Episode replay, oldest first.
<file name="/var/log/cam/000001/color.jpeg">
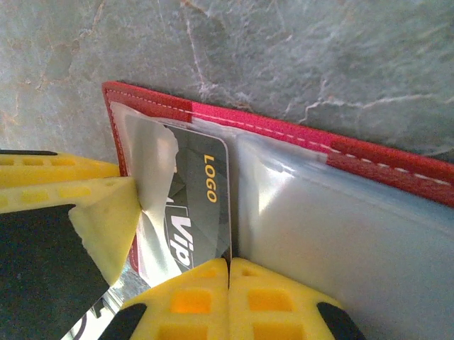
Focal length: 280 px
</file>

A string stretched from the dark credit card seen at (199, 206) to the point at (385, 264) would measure 0.054m.
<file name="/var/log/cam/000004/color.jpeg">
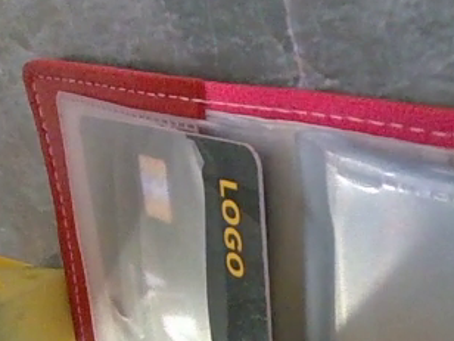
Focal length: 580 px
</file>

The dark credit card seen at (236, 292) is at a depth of 0.090m.
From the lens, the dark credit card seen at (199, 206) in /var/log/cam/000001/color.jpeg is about 0.090m away.
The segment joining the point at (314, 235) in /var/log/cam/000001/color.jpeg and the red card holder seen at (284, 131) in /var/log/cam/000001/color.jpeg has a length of 0.026m.
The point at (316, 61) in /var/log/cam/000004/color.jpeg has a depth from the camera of 0.079m.
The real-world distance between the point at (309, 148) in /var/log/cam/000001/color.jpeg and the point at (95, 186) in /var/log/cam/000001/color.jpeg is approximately 0.082m.
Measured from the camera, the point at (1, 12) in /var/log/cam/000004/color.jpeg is 0.142m away.
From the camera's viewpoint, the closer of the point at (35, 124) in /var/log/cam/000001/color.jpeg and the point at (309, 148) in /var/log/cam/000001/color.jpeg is the point at (309, 148) in /var/log/cam/000001/color.jpeg.
